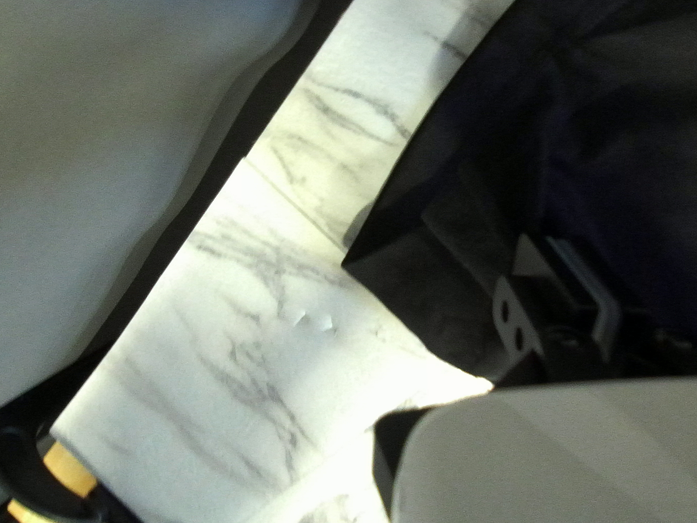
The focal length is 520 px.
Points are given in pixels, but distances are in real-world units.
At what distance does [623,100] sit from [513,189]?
2.02 inches

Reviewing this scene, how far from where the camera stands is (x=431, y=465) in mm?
68

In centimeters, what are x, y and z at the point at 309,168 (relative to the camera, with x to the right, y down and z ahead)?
(-2.0, -4.7, 26.4)

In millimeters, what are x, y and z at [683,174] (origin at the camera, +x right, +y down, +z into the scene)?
(130, -34, 208)

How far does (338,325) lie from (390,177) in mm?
90

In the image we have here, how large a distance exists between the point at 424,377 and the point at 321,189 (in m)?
0.12

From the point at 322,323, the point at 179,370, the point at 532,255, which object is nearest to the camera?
the point at 532,255

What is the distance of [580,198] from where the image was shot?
22.2 cm

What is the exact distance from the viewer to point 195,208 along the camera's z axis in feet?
0.98

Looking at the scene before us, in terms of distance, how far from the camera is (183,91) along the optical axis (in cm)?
23.5

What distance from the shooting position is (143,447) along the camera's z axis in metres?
0.38

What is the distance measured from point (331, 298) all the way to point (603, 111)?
15.6 centimetres

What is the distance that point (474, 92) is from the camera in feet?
0.73

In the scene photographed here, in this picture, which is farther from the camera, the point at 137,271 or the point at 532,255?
the point at 137,271

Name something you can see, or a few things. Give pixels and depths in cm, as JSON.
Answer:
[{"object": "black cloth", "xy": [631, 145], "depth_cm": 21.0}]

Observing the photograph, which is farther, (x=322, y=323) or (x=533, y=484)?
(x=322, y=323)

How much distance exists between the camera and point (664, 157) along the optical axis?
208mm

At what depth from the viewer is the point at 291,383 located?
0.32 metres
